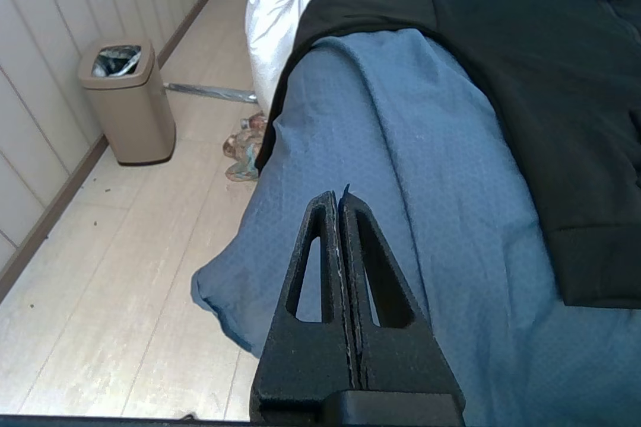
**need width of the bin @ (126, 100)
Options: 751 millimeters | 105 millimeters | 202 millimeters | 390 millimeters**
202 millimeters

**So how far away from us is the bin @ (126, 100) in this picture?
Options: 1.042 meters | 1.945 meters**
1.042 meters

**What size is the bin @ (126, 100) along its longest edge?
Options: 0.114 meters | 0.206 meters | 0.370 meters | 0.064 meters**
0.370 meters

